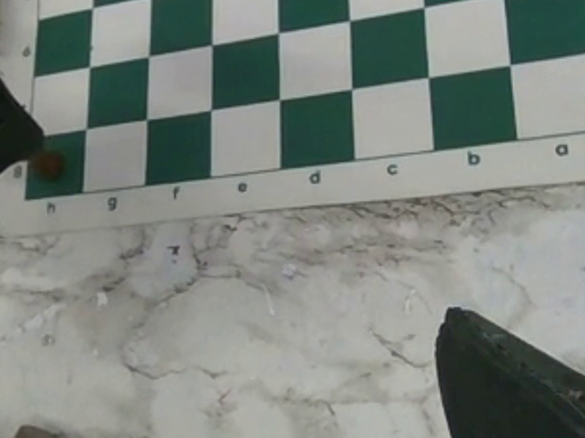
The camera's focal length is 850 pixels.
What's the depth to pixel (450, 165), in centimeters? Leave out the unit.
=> 39.8
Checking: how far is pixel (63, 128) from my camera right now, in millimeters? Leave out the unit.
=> 466
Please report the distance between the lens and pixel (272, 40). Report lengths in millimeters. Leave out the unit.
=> 441
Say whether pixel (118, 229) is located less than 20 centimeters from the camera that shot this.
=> no
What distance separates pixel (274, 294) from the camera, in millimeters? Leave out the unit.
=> 408
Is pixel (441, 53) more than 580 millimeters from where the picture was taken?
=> no
